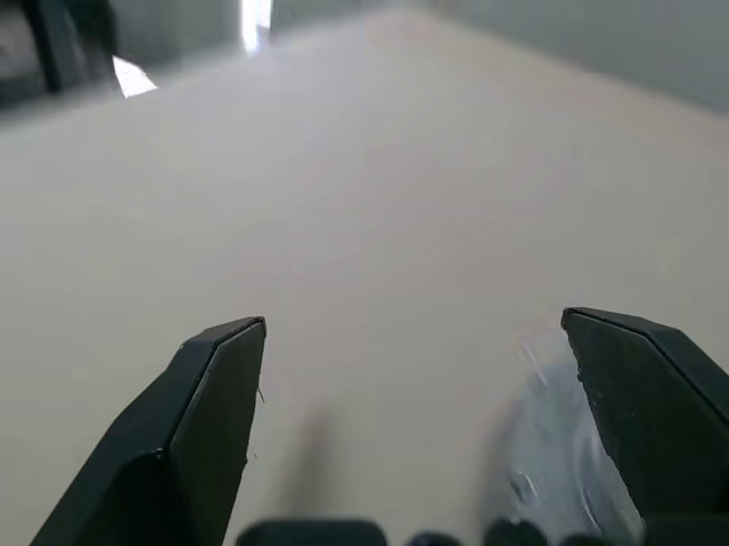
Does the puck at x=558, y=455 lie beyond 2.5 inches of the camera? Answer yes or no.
Yes
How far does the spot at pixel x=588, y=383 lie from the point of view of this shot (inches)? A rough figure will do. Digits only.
4
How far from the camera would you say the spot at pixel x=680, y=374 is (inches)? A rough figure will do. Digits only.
3
